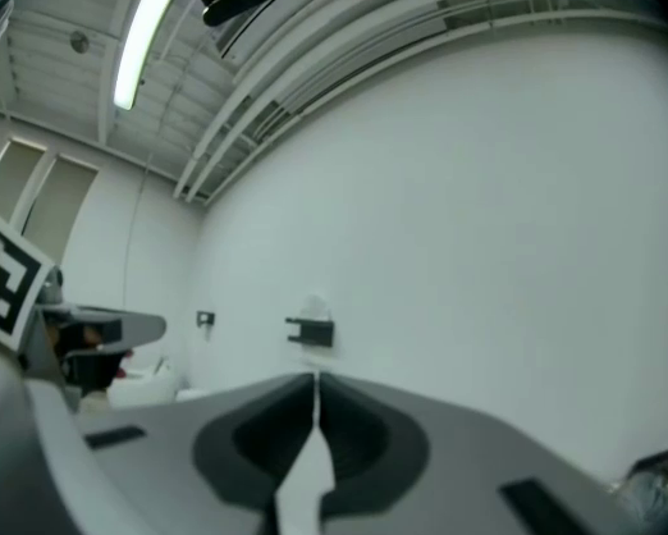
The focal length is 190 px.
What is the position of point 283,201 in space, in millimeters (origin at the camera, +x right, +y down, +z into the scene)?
(-300, -402, 1109)

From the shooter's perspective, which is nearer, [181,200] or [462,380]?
[462,380]

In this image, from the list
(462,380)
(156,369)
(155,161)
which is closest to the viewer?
(462,380)

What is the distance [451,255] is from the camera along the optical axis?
1.669ft

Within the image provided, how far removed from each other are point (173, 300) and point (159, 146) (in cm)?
192.9

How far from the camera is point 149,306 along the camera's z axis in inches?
64.10

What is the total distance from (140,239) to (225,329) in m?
1.823

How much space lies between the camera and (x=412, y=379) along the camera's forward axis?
471 millimetres

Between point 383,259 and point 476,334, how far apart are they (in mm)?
353

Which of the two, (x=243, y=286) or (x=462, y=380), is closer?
(x=462, y=380)

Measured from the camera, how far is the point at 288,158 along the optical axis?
124.4cm

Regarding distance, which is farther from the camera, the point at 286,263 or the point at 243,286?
the point at 243,286

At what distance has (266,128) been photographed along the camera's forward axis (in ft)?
4.600

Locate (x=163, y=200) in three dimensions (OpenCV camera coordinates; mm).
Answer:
(-2228, -930, 1927)

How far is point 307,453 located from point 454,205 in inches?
40.62

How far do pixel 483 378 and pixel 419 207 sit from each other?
0.525 m

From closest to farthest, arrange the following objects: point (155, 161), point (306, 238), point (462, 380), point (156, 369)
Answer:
point (462, 380) < point (306, 238) < point (156, 369) < point (155, 161)

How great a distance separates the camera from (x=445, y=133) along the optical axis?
0.604 meters

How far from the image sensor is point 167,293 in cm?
182.8

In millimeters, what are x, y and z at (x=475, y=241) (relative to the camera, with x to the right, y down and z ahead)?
(394, -76, 476)

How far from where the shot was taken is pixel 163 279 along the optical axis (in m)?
1.821

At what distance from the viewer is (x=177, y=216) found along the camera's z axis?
6.774 ft

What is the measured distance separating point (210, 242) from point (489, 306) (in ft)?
7.401
